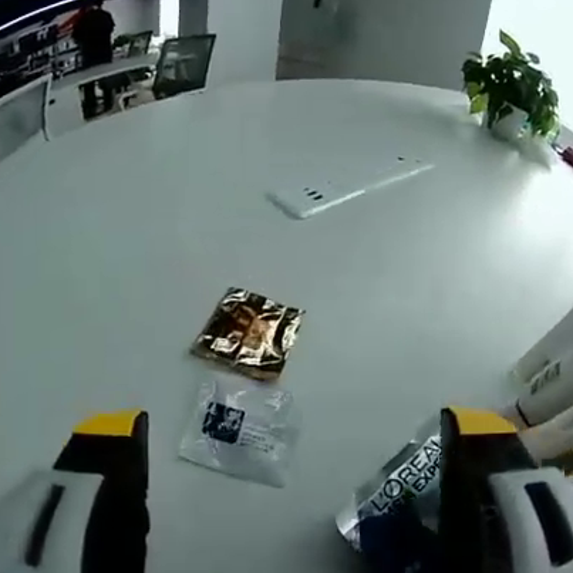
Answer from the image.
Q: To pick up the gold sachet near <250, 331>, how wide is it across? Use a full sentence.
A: The physical width of the gold sachet near <250, 331> comes out to 60 mm.
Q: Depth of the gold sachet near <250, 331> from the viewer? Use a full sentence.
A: The estimated depth of the gold sachet near <250, 331> from the camera is 202 mm.
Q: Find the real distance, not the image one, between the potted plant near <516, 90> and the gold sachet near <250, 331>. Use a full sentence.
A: The distance from the potted plant near <516, 90> to the gold sachet near <250, 331> is 944 mm.
